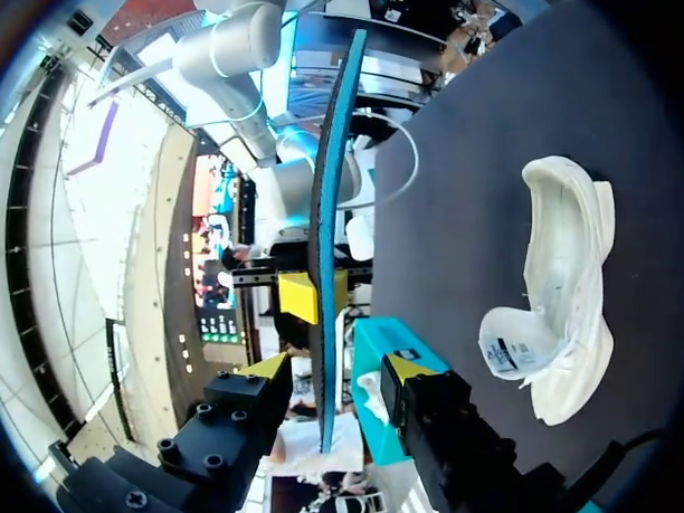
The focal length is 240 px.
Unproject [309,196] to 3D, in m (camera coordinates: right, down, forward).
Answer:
(-0.051, -0.094, 0.359)

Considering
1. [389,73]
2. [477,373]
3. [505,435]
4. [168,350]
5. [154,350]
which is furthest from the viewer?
[168,350]

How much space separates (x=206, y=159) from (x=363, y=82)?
5.39 metres

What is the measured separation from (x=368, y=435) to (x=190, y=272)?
21.336 feet

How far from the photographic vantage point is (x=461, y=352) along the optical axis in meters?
0.41

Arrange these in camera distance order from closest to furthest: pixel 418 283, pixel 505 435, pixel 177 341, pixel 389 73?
1. pixel 505 435
2. pixel 418 283
3. pixel 389 73
4. pixel 177 341

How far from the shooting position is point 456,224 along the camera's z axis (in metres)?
0.45

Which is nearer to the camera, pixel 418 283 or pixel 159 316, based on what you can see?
pixel 418 283

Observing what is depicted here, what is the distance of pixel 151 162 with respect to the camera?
3.68 meters

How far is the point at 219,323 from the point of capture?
6019 mm

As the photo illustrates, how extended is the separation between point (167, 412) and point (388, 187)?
635.7cm

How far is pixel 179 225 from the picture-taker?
496.4 centimetres

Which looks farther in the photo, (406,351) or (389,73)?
(389,73)

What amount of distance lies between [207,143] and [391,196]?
21.306ft

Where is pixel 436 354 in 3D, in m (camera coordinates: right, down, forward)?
(0.226, 0.231, 0.496)

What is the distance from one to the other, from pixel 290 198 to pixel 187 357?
6.88m

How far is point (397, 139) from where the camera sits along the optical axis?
734 mm

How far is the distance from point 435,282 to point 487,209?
0.23 meters

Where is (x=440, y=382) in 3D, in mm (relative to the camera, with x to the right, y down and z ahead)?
(38, 47, 75)

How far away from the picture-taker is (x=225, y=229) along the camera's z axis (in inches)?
228.47

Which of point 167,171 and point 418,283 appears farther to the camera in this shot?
point 167,171

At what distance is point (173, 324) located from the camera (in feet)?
15.48

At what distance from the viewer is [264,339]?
659.8cm
